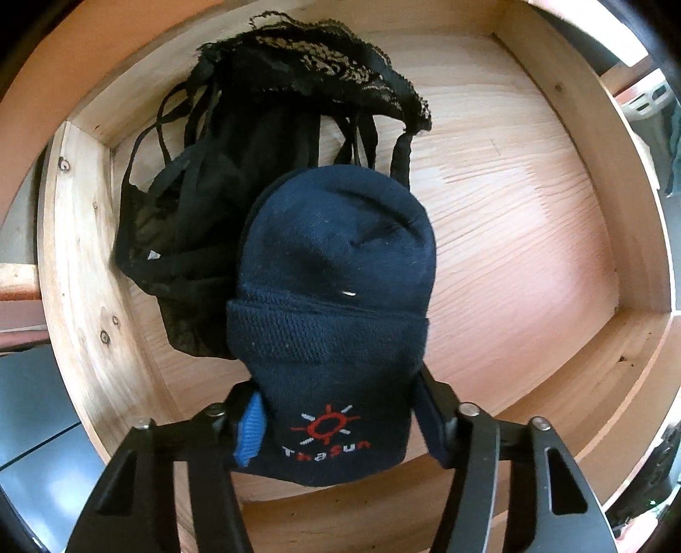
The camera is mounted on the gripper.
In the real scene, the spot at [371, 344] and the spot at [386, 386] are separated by 0.8 inches, point to point.
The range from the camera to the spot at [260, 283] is 3.3 inches.
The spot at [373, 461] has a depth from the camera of 3.9 inches.
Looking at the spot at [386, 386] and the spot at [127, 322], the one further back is the spot at [127, 322].
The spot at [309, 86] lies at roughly 3.8 inches from the camera.
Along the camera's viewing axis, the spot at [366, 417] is 3.7 inches out.
